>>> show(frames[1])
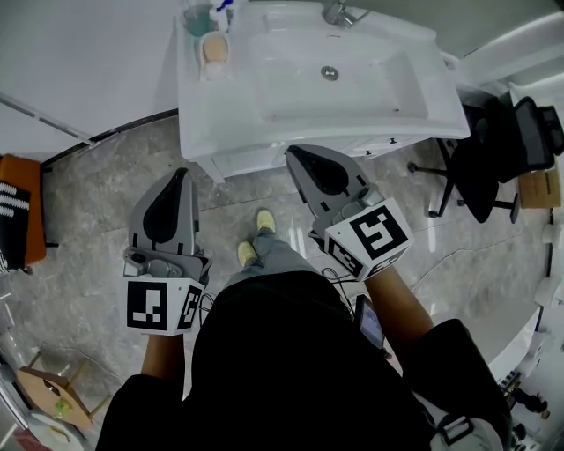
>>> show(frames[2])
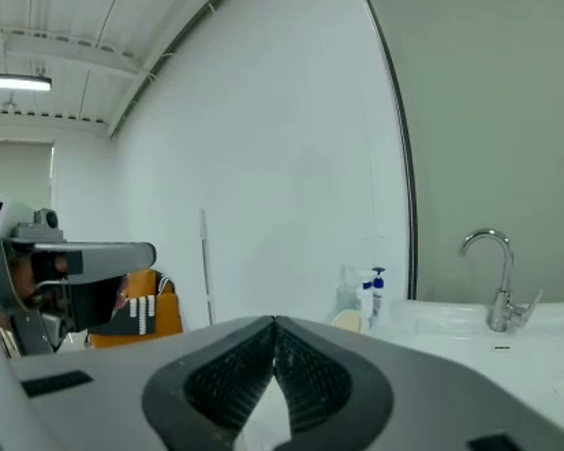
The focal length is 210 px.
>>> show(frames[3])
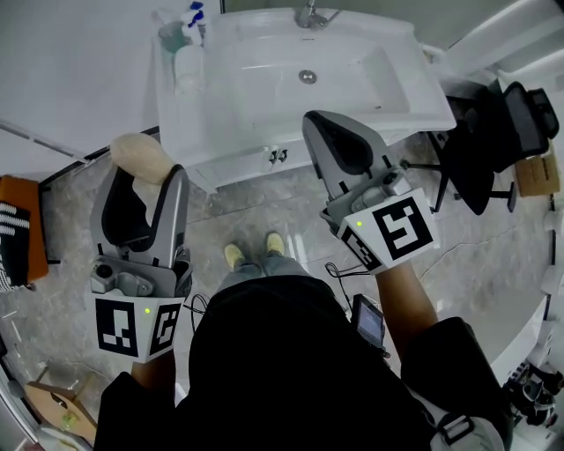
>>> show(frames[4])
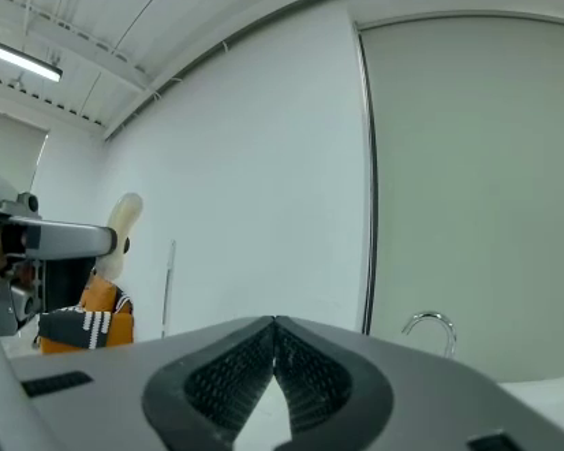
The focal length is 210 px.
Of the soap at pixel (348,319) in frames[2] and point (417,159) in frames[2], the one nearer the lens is the soap at pixel (348,319) in frames[2].
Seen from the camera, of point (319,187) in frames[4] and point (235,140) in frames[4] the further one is point (235,140) in frames[4].
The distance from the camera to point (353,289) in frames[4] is 62 cm.
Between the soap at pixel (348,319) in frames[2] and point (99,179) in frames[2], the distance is 408 cm.
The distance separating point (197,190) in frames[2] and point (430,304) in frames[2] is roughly 126 cm.
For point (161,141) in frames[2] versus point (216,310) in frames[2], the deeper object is point (161,141) in frames[2].
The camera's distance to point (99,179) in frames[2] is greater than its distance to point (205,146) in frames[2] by 161 cm.
